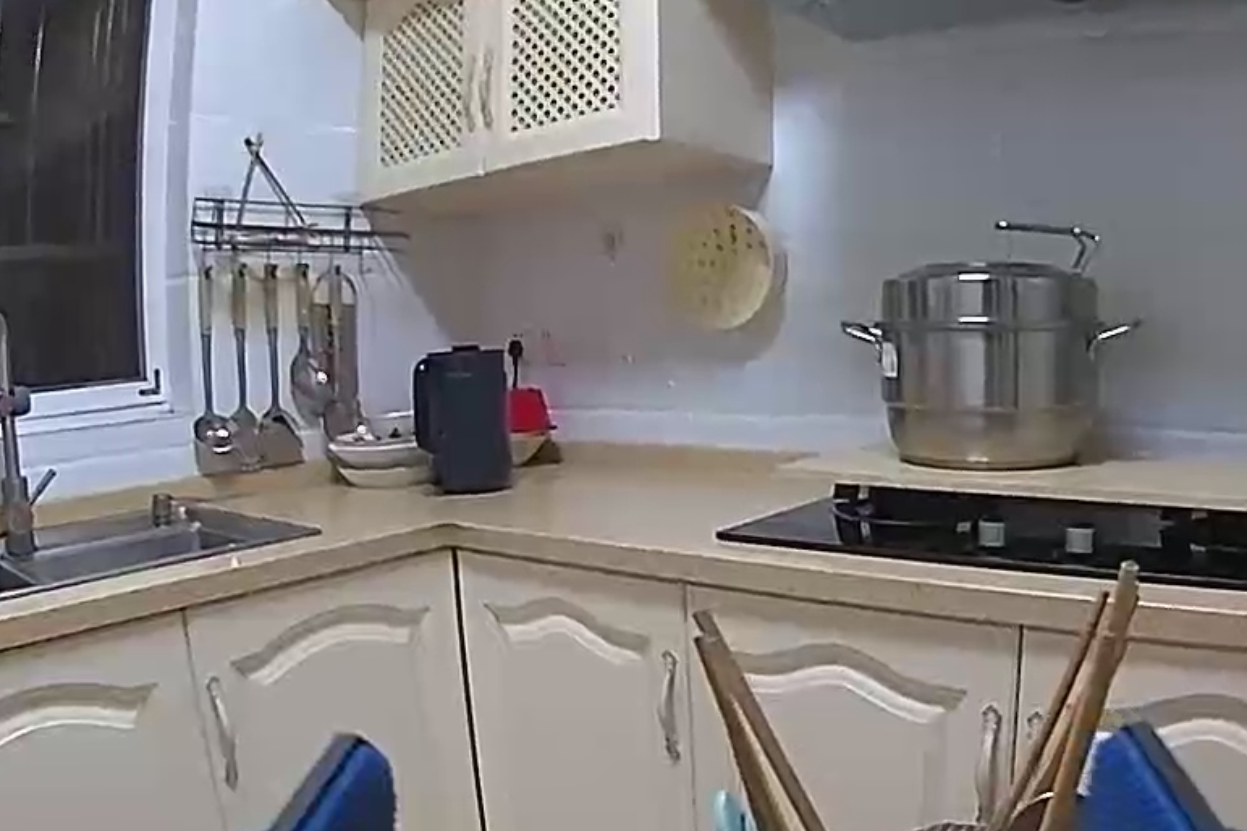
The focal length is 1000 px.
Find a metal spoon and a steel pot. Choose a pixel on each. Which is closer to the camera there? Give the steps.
Metal spoon: at (212, 435), depth ≈ 155.6 cm
Steel pot: at (985, 348), depth ≈ 112.8 cm
Comparison: 112.8 < 155.6
Closer: steel pot
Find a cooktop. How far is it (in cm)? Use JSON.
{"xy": [1183, 544], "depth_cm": 106.9}
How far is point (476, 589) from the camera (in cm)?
134.2
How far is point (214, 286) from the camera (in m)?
1.56
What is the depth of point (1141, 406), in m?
1.37
